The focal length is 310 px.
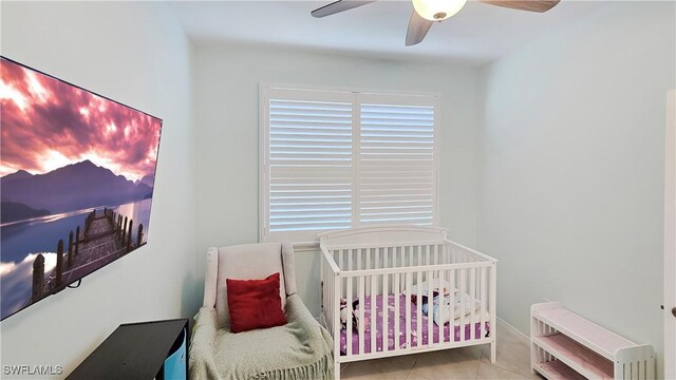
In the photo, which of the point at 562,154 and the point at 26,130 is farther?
the point at 562,154

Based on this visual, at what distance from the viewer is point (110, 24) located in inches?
49.4

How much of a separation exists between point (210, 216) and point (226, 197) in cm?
22

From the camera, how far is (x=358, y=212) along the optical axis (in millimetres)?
2980

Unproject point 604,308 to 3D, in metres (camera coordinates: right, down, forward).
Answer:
(1.73, 0.77, 1.98)

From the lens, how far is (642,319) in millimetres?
1770

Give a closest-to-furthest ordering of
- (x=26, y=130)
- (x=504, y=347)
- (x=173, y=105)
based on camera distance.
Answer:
(x=26, y=130)
(x=173, y=105)
(x=504, y=347)

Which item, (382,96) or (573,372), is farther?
(382,96)

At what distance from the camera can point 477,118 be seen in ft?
10.6

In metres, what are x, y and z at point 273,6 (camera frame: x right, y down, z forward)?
(-0.42, -1.19, 1.99)

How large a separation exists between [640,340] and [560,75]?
1810mm

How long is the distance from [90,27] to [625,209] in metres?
2.86

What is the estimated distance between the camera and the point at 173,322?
141 cm

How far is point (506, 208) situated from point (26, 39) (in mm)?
3193

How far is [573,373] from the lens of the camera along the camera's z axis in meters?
2.09

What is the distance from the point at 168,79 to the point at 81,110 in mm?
1139

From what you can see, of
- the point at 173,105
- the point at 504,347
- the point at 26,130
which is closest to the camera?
the point at 26,130

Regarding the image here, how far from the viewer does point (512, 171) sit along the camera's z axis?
2.75m

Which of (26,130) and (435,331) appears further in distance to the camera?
(435,331)

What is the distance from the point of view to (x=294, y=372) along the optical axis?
5.94 ft

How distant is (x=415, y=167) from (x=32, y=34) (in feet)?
9.17

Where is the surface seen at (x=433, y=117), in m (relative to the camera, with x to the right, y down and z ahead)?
(0.98, -0.74, 3.13)

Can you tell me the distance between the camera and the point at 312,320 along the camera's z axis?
2.06m
